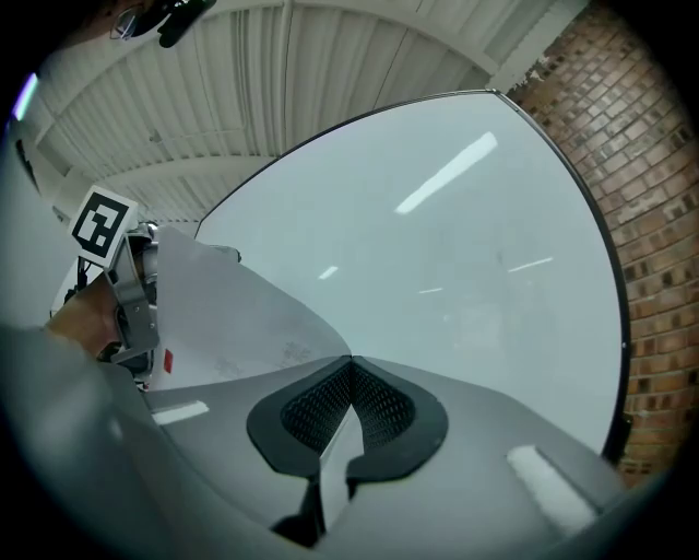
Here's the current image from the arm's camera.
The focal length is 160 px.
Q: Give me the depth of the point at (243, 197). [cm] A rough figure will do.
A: 40cm, roughly.
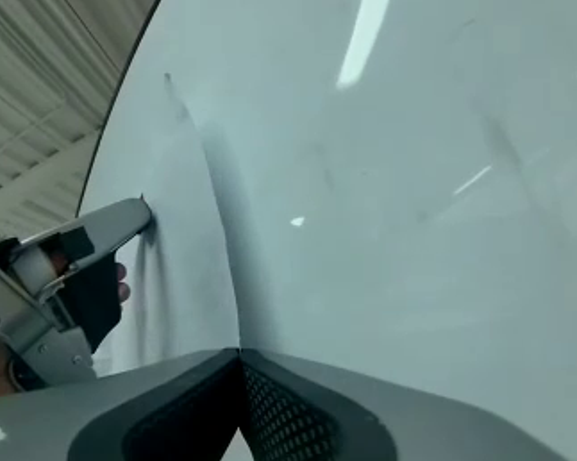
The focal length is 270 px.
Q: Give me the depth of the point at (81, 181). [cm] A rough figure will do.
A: 147cm, roughly.
